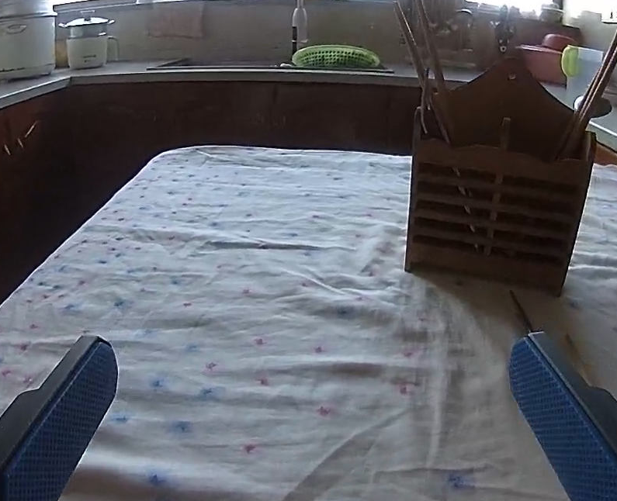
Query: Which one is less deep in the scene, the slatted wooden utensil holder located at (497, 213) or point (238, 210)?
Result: The slatted wooden utensil holder located at (497, 213).
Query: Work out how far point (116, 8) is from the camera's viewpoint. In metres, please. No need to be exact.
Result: Approximately 1.76 metres.
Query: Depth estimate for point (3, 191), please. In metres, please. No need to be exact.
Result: Approximately 1.10 metres.
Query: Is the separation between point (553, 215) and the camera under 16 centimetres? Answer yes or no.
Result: No.
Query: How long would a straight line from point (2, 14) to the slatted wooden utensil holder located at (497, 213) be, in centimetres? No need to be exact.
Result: Approximately 163 centimetres.
